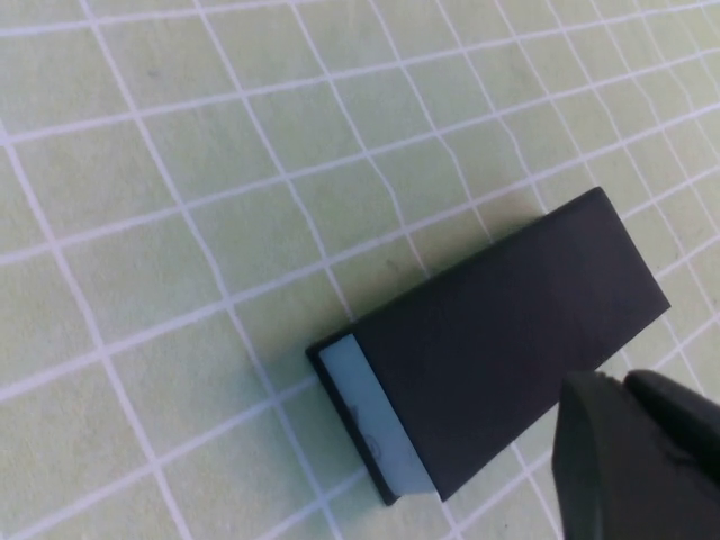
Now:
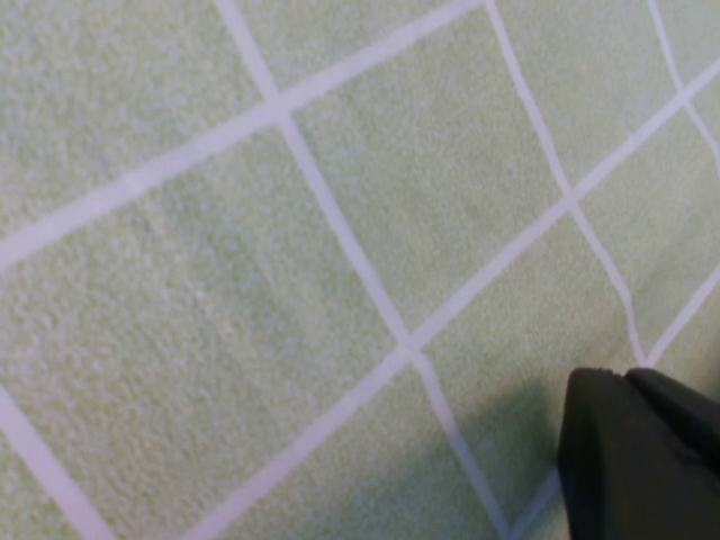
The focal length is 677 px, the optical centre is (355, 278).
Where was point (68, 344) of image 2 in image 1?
[170, 139]
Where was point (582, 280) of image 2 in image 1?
[371, 185]
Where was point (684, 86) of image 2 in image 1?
[437, 130]
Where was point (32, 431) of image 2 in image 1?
[158, 157]
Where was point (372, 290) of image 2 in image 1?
[272, 157]
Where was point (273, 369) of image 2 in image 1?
[232, 167]
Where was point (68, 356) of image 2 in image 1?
[170, 142]
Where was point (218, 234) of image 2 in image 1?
[218, 125]
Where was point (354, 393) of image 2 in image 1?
[261, 185]
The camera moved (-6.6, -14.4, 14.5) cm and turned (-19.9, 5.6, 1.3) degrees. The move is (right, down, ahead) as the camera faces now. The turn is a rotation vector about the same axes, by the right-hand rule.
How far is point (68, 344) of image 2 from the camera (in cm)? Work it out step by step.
Match in image 1: (170, 139)
Lens distortion: small
Without the rotation = (170, 139) rotated by (19.9, -5.6, -1.3) degrees = (55, -142)
Shift in y = -142 − 344 = -486 px
Pixels from centre = -142 − 278 = -420 px
Depth = (focal length × move down − pixels from centre × move ahead) / shift = (677 × (-14.4) − (-420) × 14.5) / (-486) = (-9748.8 − (-6090)) / (-486) = -3658.8 / (-486) = 7.5 cm
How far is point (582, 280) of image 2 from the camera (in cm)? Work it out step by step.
Match in image 1: (371, 185)
Lens distortion: small
Without the rotation = (371, 185) rotated by (19.9, -5.6, -1.3) degrees = (297, -78)
Shift in y = -78 − 280 = -358 px
Pixels from centre = -78 − 278 = -356 px
Depth = (focal length × move down − pixels from centre × move ahead) / shift = (677 × (-14.4) − (-356) × 14.5) / (-358) = (-9748.8 − (-5162)) / (-358) = -4586.8 / (-358) = 12.8 cm
